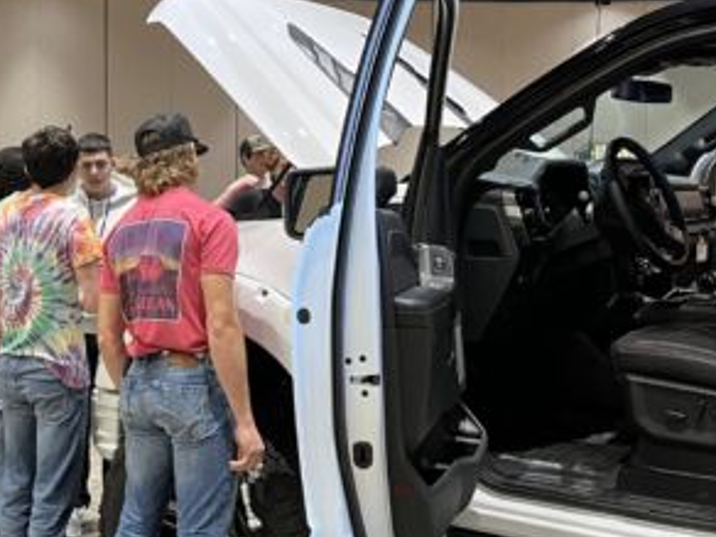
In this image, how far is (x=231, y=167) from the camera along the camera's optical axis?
13.2 meters

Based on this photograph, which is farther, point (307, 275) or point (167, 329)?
point (167, 329)

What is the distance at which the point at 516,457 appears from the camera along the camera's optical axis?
296 cm

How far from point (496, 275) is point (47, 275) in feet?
4.01

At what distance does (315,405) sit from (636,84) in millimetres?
1828

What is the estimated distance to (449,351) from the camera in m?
2.55

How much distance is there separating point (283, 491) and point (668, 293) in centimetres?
149

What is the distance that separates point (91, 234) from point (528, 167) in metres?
1.26

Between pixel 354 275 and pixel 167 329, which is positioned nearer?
pixel 354 275

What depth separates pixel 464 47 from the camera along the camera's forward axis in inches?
542

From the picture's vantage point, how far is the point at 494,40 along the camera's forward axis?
1371 centimetres

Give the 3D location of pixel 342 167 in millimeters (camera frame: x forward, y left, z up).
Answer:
(2232, 32, 191)

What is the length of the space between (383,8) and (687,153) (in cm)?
232

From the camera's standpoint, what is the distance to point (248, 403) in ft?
8.90

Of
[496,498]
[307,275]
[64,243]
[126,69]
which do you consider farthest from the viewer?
[126,69]

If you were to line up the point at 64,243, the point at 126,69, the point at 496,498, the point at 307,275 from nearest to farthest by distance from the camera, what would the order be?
the point at 307,275 → the point at 496,498 → the point at 64,243 → the point at 126,69

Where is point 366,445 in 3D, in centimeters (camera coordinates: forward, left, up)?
(225, -1, -33)

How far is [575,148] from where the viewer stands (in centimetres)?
456

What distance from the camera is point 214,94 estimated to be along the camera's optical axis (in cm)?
1294

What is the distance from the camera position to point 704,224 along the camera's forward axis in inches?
161

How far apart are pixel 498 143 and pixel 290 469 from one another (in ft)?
3.11

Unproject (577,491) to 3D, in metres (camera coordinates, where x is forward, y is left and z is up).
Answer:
(2.66, -0.47, -0.48)

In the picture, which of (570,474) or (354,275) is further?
(570,474)
